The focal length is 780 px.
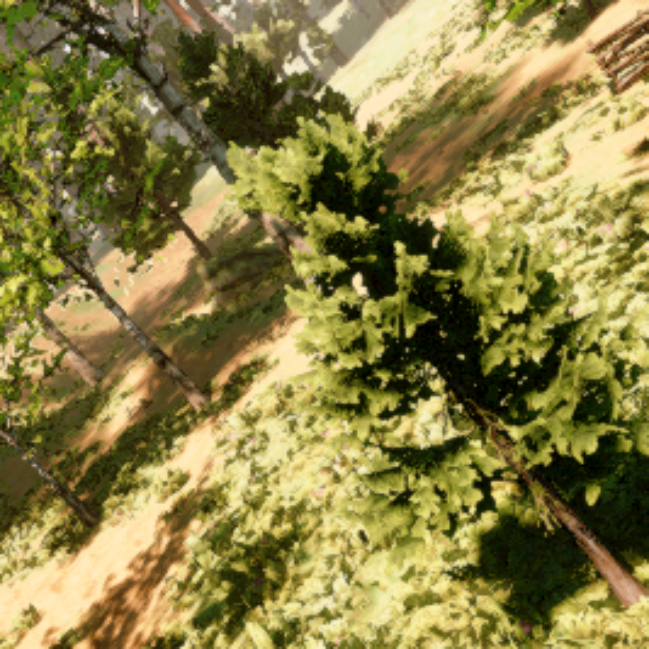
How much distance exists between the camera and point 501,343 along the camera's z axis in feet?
13.5

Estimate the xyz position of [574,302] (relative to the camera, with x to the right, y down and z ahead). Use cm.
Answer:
(257, -16, 868)

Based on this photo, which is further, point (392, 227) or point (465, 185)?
point (465, 185)

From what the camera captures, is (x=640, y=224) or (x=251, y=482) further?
(x=251, y=482)

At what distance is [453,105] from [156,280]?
18.4 meters

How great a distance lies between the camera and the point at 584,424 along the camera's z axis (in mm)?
4337

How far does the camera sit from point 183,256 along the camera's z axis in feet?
124

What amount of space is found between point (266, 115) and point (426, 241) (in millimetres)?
16488

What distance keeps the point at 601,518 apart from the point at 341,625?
2453 mm

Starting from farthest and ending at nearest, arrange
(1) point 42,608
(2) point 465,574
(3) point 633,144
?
(1) point 42,608, (3) point 633,144, (2) point 465,574

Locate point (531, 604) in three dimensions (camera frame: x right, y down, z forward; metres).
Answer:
(1.44, 2.00, 5.52)

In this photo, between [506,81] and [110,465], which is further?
[506,81]

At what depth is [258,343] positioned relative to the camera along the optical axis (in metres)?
16.9

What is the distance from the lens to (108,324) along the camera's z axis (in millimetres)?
36070

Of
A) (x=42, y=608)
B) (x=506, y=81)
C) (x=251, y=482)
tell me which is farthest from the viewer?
(x=506, y=81)

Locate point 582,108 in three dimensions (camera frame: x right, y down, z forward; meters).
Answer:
(4.89, -4.08, 16.69)

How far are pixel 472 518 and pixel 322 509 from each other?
244 centimetres

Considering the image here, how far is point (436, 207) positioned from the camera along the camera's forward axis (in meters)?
17.2

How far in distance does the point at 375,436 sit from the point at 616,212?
3.73m

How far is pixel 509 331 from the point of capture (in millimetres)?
4116

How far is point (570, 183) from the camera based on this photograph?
39.6 ft

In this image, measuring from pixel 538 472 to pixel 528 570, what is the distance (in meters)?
1.59

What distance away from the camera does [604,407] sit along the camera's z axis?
5.27m
